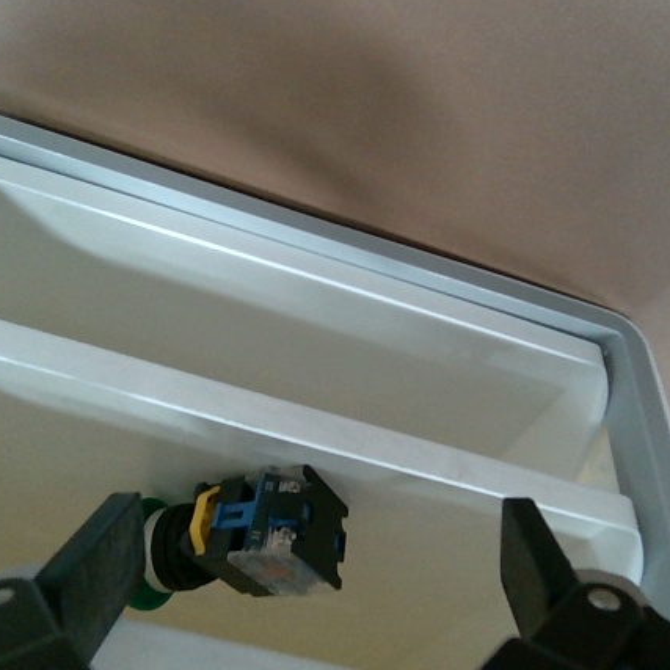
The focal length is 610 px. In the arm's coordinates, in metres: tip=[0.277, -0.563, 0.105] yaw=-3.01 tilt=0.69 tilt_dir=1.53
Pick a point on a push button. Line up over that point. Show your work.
Push button: at (265, 529)
Going straight down, the gripper lands at: (336, 455)
Error right in the picture ≈ -0.021 m
Error up in the picture ≈ -0.024 m
Picture right, in the arm's axes = (cos(yaw), sin(yaw)) = (cos(-3.01), sin(-3.01)) = (-0.991, -0.131)
Picture up, in the arm's axes = (-sin(yaw), cos(yaw)) = (0.131, -0.991)
Move = error right · picture right + error up · picture up = -0.021 · (-0.991, -0.131) + (-0.024) · (0.131, -0.991) = (0.018, 0.027) m
Goal = tip + move = (0.277, -0.563) + (0.018, 0.027) = (0.295, -0.536) m
Distance to move = √(0.018² + 0.027²) = 0.032 m
Already lined up (within 0.02 m)? 0.032 ≥ 0.02, so no
